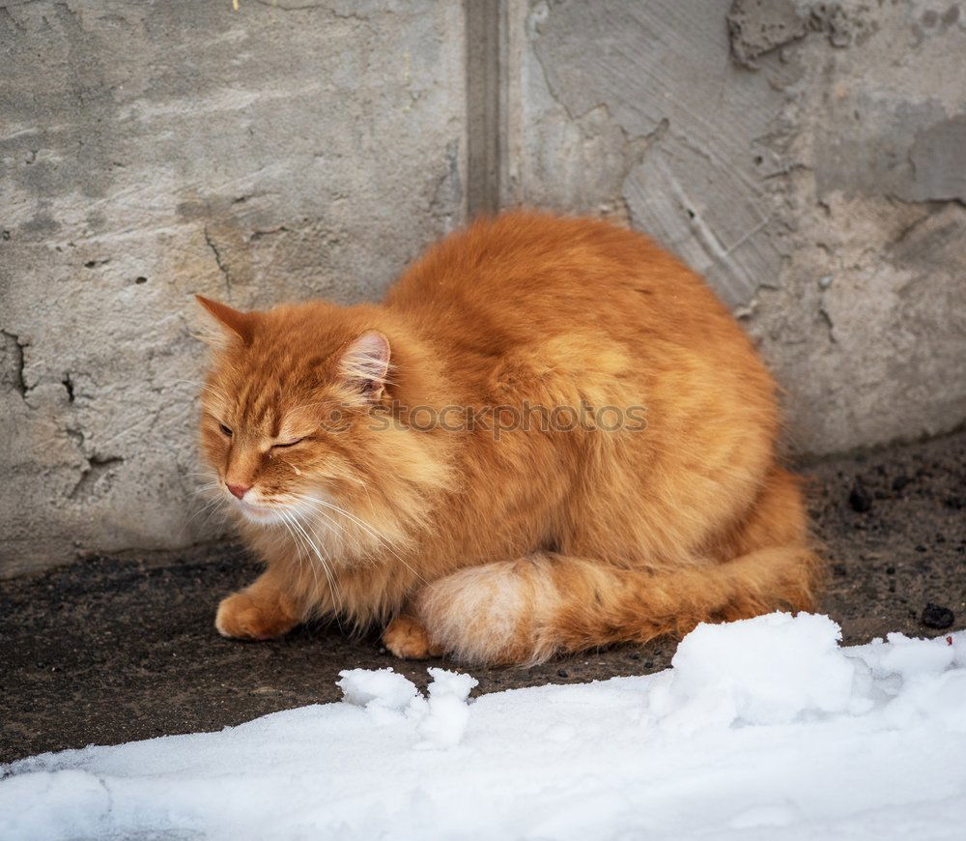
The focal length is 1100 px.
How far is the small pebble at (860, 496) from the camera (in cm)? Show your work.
Edge pixels: (858, 482), (858, 513)
Real size ≈ 11.1 cm
Size in pixels = 513 - 482 = 31 px
Depth = focal length × real size / size in pixels = 1100 × 11.1 / 31 = 393.9 cm
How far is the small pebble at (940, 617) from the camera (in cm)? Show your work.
Edge pixels: (920, 617), (955, 617)
Real size ≈ 10.1 cm
Size in pixels = 955 - 920 = 35 px
Depth = focal length × real size / size in pixels = 1100 × 10.1 / 35 = 317.4 cm
